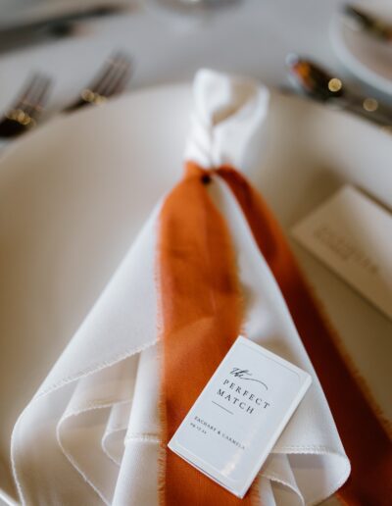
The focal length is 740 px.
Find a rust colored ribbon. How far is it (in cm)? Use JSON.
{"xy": [193, 324], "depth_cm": 34.5}
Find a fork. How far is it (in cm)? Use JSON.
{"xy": [105, 82], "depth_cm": 50.2}
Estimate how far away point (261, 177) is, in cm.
45.5
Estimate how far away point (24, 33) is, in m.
0.526
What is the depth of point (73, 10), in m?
0.561
